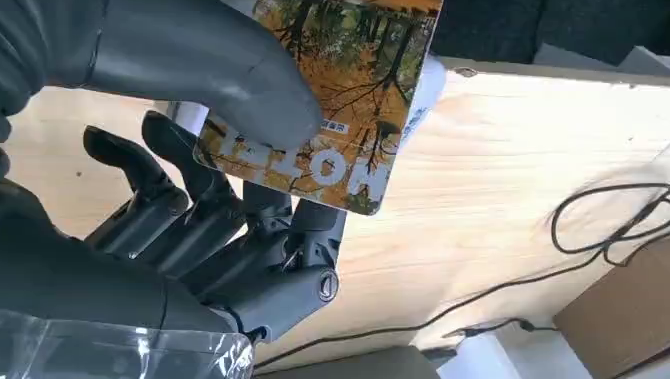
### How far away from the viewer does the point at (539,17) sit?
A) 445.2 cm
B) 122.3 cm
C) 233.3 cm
B

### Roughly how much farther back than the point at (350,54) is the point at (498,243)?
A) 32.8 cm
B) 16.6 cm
A

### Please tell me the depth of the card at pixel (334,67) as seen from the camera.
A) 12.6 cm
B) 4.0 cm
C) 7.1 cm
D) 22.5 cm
A

